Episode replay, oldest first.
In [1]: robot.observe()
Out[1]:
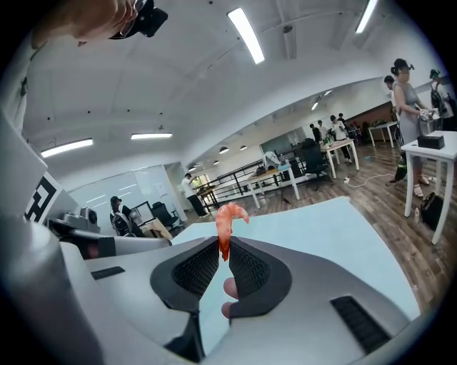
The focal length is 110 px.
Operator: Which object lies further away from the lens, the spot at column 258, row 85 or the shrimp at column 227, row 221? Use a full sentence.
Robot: Between the shrimp at column 227, row 221 and the spot at column 258, row 85, the one that lies farther from the camera is the spot at column 258, row 85.
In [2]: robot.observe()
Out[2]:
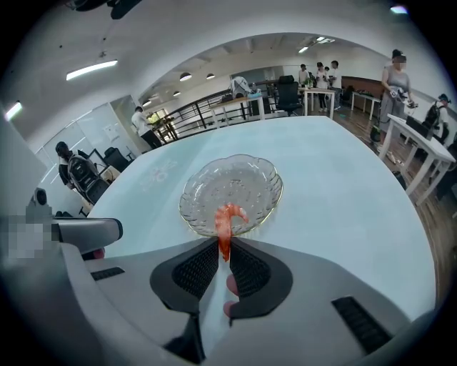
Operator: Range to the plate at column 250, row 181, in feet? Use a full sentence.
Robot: The camera is separated from the plate at column 250, row 181 by 0.6 feet.
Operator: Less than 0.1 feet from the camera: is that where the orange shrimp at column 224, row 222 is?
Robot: no
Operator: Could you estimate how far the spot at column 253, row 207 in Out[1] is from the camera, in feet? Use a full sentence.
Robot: The spot at column 253, row 207 in Out[1] has a depth from the camera of 8.3 feet.
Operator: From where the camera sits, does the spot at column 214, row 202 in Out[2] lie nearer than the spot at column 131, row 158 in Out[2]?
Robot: yes
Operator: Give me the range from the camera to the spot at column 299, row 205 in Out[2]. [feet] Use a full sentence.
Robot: The spot at column 299, row 205 in Out[2] lies at roughly 0.4 feet from the camera.
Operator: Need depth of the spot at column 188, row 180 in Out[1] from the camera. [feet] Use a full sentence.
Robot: The camera sees the spot at column 188, row 180 in Out[1] at a depth of 10.6 feet.
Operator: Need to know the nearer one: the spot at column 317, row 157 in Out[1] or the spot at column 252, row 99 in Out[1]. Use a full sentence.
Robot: Between the spot at column 317, row 157 in Out[1] and the spot at column 252, row 99 in Out[1], the one closer to the camera is the spot at column 317, row 157 in Out[1].
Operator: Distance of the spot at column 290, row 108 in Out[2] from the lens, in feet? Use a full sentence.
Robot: The distance between the lens and the spot at column 290, row 108 in Out[2] is 5.7 feet.
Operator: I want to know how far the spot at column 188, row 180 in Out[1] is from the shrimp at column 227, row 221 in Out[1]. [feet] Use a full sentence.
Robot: Taking depth into account, the spot at column 188, row 180 in Out[1] and the shrimp at column 227, row 221 in Out[1] are 10.9 feet apart.
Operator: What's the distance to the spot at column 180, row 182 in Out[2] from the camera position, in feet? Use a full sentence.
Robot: The spot at column 180, row 182 in Out[2] lies at roughly 0.8 feet from the camera.
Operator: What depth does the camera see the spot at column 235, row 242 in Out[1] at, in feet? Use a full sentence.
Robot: From where the picture was taken, the spot at column 235, row 242 in Out[1] is about 0.3 feet away.
